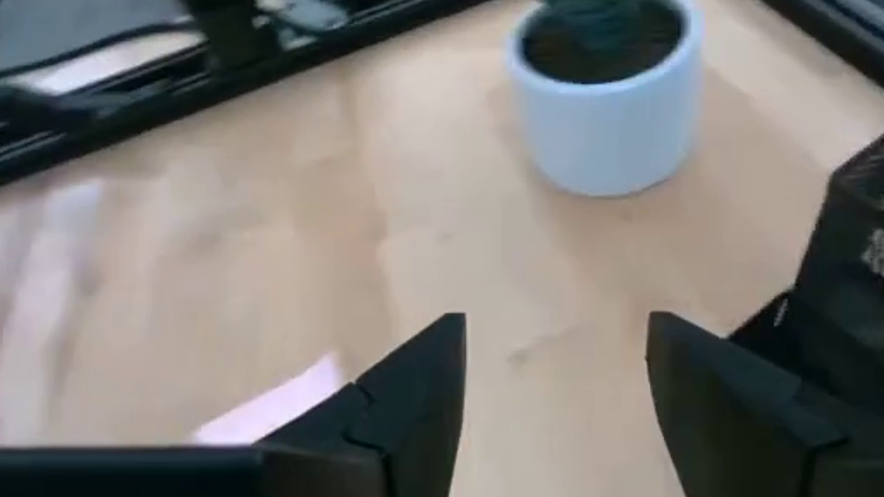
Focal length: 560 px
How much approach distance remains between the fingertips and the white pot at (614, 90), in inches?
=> 6.3in
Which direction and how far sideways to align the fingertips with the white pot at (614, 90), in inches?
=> 1.6in to the right
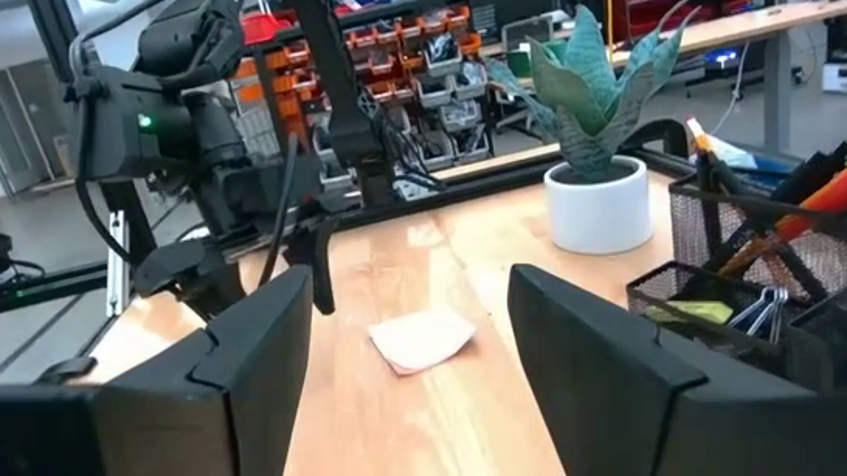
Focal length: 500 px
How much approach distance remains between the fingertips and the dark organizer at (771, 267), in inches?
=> 7.8in
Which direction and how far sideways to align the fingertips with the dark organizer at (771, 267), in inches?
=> 10.3in to the right
